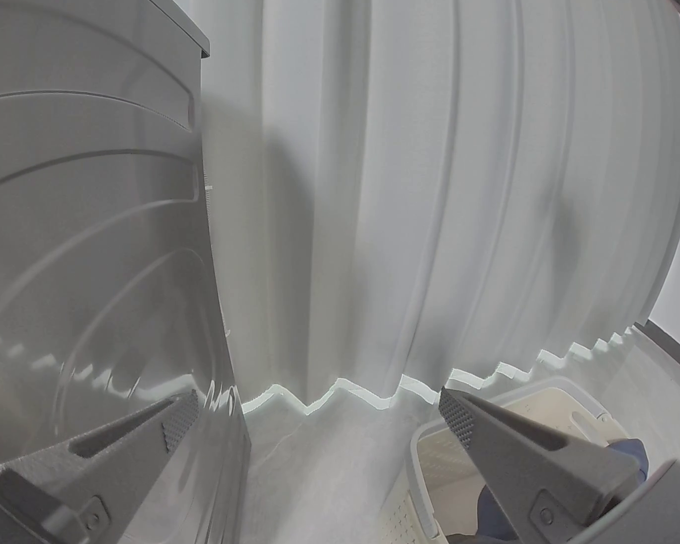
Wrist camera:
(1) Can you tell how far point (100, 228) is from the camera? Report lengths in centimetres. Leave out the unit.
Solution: 12.0
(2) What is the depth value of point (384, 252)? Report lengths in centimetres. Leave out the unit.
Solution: 59.1
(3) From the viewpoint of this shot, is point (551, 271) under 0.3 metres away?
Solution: no
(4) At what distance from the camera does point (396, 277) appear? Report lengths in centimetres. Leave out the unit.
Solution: 59.8
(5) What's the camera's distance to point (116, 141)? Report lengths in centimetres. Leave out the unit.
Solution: 12.5
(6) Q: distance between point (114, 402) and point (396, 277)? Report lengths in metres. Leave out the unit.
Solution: 0.555
